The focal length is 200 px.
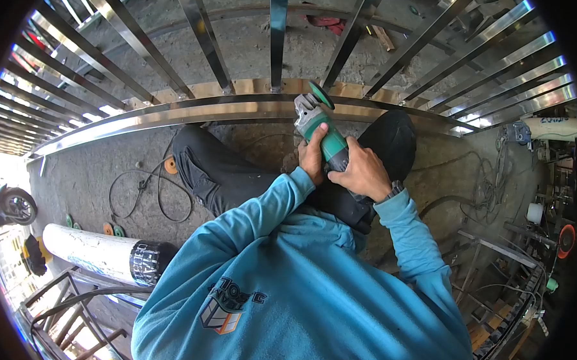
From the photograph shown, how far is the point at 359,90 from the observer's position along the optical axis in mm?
488

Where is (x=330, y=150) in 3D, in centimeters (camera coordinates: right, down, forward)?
(8.7, -6.1, 39.6)

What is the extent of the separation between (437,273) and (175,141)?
75.6cm

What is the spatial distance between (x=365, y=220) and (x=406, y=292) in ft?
0.827

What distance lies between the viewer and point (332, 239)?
0.413m

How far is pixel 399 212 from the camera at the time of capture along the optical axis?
30.6 cm

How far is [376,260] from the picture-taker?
2.678ft

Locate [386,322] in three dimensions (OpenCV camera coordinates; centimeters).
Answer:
(12.6, 18.2, 18.1)

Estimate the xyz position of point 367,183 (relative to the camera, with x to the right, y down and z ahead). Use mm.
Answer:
(142, 6, 337)

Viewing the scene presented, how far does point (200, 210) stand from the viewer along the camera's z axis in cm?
76.6

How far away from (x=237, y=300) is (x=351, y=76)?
0.891m

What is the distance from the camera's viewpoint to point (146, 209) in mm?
734

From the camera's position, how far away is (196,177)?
49.7 centimetres

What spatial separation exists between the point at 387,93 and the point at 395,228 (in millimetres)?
605

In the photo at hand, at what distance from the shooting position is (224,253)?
1.065ft

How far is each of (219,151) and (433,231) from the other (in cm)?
108.3

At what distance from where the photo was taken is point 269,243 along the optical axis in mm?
405
